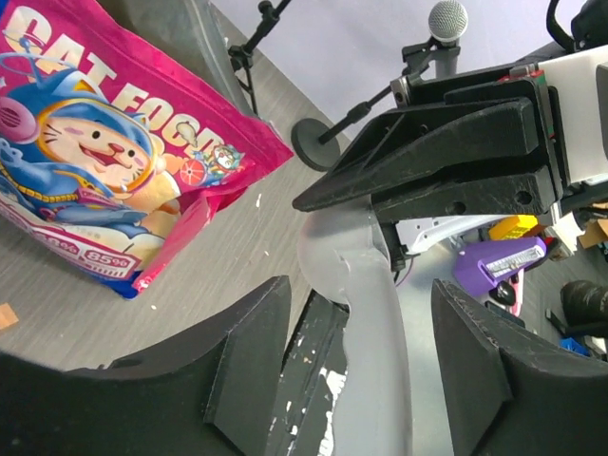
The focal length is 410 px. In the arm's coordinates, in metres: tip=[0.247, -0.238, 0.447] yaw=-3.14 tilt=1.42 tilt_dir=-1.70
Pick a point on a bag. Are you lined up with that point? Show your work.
Bag: at (112, 151)
Going straight down, the gripper lands at: (96, 391)
Error right in the picture ≈ -0.074 m (measured parallel to the ground, though from here the point appears right of the landing spot)
Error up in the picture ≈ 0.155 m
Picture right, in the arm's axes = (cos(yaw), sin(yaw)) = (cos(-3.14), sin(-3.14)) = (-1.000, -0.002)
Picture up, in the arm's axes = (-sin(yaw), cos(yaw)) = (0.002, -1.000)
Move = error right * picture right + error up * picture up = -0.074 * (-1.000, -0.002) + 0.155 * (0.002, -1.000) = (0.074, -0.155) m
New position = tip + move = (0.247, -0.238) + (0.074, -0.155) = (0.321, -0.393) m
Length of the move = sqrt(0.074^2 + (-0.155)^2) = 0.172 m
Lined up (within 0.02 m)? 0.172 >= 0.02, so no
